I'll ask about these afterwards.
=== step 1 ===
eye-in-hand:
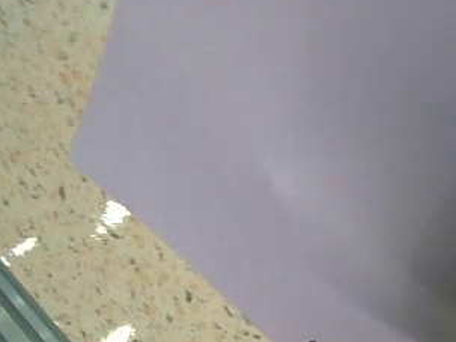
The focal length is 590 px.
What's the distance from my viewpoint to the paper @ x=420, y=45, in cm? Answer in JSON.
{"estimate_cm": 8.9}

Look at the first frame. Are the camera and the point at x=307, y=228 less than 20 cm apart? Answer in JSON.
{"estimate": true}

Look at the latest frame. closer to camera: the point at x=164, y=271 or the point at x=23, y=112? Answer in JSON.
{"estimate": "point at x=164, y=271"}

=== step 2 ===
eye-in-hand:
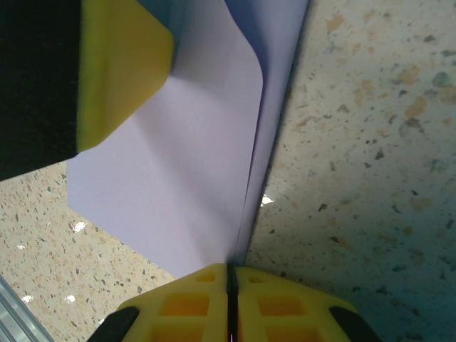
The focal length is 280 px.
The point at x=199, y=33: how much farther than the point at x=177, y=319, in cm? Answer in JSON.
{"estimate_cm": 2.4}

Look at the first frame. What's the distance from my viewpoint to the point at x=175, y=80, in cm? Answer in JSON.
{"estimate_cm": 13.7}

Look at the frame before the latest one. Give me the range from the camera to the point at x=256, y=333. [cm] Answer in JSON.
{"estimate_cm": 14.2}

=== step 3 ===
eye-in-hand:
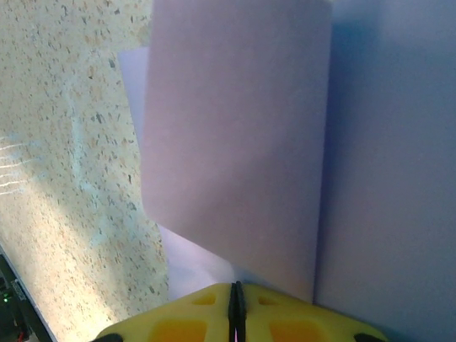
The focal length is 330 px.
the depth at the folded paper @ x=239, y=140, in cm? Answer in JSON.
{"estimate_cm": 6.7}

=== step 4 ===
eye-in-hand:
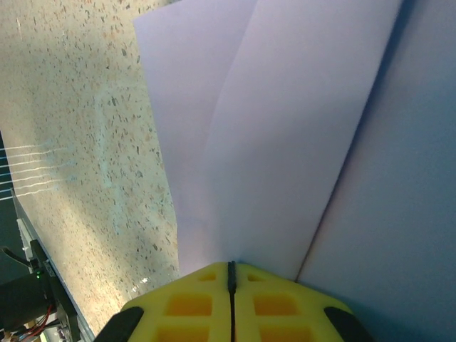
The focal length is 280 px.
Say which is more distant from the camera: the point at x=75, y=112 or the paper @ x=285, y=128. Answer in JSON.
{"estimate": "point at x=75, y=112"}

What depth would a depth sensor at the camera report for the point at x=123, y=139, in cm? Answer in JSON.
{"estimate_cm": 13.8}

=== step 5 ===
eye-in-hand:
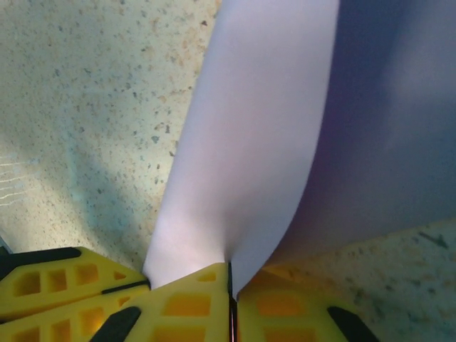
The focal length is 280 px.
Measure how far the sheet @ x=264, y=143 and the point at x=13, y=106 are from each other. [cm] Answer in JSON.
{"estimate_cm": 26.1}

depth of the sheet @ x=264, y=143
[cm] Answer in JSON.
{"estimate_cm": 7.4}

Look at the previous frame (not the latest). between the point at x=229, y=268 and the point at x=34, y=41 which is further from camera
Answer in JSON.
{"estimate": "point at x=34, y=41"}

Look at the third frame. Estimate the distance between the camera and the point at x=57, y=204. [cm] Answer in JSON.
{"estimate_cm": 20.8}

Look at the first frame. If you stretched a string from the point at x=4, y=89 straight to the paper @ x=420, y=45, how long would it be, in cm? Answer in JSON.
{"estimate_cm": 15.7}

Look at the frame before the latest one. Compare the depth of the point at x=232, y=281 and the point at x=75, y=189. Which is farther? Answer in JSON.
{"estimate": "point at x=75, y=189"}

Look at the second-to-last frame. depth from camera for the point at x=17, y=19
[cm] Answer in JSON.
{"estimate_cm": 24.3}

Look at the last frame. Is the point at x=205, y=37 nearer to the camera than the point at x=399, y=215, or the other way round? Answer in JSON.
{"estimate": "point at x=399, y=215"}

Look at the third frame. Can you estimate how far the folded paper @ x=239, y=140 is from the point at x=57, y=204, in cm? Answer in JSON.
{"estimate_cm": 18.1}

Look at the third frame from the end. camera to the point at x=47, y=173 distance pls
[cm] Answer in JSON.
{"estimate_cm": 20.8}

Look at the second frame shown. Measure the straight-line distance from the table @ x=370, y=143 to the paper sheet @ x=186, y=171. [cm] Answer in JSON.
{"estimate_cm": 5.7}

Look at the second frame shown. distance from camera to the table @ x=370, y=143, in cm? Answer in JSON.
{"estimate_cm": 6.5}

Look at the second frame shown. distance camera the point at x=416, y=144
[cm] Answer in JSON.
{"estimate_cm": 6.0}

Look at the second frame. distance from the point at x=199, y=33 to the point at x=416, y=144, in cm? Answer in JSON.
{"estimate_cm": 6.5}

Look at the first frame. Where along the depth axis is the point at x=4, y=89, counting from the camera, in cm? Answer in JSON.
{"estimate_cm": 20.6}

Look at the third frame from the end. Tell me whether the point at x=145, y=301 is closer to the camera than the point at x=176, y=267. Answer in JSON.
{"estimate": false}

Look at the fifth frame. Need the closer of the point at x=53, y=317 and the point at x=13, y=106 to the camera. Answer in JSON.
{"estimate": "point at x=53, y=317"}

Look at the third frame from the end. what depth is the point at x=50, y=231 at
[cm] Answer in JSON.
{"estimate_cm": 23.9}

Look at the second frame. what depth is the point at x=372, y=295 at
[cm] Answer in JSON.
{"estimate_cm": 7.1}

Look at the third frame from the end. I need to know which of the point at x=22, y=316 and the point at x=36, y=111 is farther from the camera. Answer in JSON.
{"estimate": "point at x=22, y=316"}

